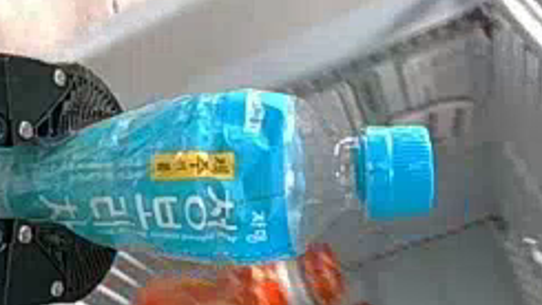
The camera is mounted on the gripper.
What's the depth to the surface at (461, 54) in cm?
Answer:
approximately 34.2cm
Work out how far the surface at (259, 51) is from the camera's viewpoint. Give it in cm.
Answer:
approximately 32.2cm
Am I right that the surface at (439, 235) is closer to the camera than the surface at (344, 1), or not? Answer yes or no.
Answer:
no
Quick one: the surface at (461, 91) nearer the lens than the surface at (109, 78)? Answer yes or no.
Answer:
no
